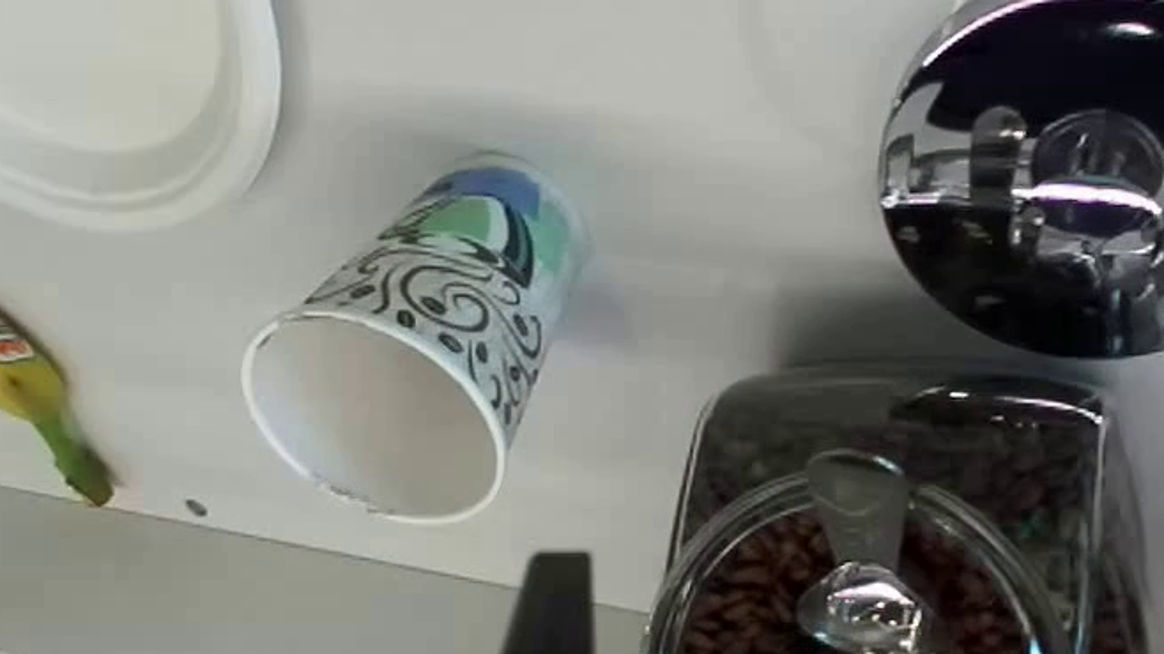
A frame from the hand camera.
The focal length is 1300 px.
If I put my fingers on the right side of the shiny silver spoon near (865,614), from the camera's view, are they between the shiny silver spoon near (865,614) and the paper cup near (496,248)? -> no
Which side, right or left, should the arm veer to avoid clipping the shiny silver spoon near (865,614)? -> left
